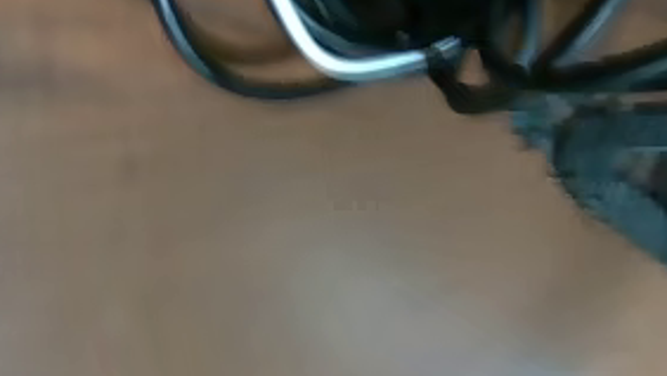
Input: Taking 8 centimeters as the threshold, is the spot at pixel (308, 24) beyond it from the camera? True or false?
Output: true
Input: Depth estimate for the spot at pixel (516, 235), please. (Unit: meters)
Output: 0.322
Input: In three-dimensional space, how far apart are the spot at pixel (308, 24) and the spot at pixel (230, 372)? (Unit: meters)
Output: 0.100
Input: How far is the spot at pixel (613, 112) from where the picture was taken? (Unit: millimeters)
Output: 184
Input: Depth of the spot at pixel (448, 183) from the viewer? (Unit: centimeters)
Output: 26.3
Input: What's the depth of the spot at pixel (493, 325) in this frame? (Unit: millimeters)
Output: 344
